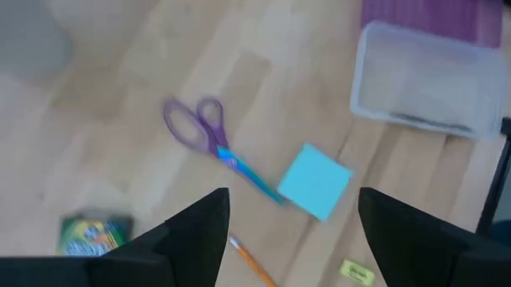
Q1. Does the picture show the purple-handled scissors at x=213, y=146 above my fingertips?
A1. Yes

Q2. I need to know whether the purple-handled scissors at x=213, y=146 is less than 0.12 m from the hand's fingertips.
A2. No

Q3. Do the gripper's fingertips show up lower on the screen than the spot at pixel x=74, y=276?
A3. No

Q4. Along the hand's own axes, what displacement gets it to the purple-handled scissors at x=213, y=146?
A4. Left 0.087 m, down 0.059 m, forward 0.245 m

